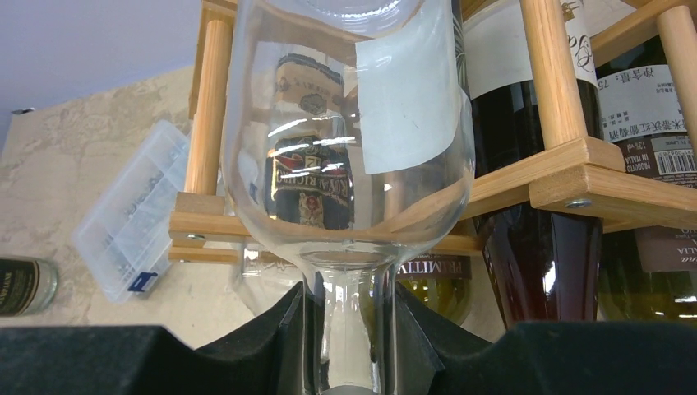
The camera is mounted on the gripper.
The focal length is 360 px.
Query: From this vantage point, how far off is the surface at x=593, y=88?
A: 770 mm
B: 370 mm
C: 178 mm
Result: C
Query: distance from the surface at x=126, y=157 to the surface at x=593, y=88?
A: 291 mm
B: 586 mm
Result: B
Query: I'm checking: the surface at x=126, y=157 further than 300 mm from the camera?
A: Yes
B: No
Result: A
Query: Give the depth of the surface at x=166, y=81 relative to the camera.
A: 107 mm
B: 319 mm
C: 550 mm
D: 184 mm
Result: C
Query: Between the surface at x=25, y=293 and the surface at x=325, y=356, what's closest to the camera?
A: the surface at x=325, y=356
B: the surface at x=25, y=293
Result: A
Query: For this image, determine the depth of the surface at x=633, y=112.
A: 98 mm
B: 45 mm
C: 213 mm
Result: C
